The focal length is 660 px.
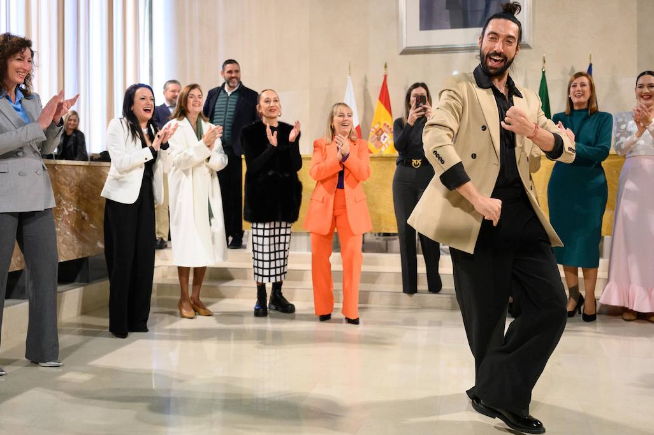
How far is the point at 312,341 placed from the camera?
14.3 ft

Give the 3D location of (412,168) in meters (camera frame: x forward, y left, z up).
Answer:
(5.34, -0.69, 0.40)

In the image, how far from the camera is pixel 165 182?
738 cm

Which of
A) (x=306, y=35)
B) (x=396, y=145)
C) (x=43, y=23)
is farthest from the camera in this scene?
(x=306, y=35)

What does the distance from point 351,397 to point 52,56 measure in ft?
19.6

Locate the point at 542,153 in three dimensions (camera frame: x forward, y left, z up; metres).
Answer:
(2.90, -0.95, 0.28)

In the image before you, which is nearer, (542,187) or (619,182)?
(619,182)

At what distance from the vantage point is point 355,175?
189 inches

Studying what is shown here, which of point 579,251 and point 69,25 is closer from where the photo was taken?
point 579,251

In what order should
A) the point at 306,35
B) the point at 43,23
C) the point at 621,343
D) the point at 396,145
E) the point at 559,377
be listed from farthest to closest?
the point at 306,35 > the point at 43,23 > the point at 396,145 > the point at 621,343 > the point at 559,377

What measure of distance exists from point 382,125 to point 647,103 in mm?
4041

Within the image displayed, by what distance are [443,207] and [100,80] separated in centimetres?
699

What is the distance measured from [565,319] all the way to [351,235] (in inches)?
91.6

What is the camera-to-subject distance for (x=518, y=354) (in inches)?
103

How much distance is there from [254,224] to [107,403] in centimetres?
217

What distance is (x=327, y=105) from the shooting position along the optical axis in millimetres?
9028

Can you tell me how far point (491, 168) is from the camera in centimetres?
256

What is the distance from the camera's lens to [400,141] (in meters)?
5.30

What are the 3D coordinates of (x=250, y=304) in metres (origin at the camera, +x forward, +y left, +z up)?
(5.72, 0.65, -0.74)

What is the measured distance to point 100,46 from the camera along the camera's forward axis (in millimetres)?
8478

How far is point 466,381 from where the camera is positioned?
3.46 metres

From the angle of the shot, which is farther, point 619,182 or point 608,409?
point 619,182

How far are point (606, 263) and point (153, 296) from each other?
418 cm
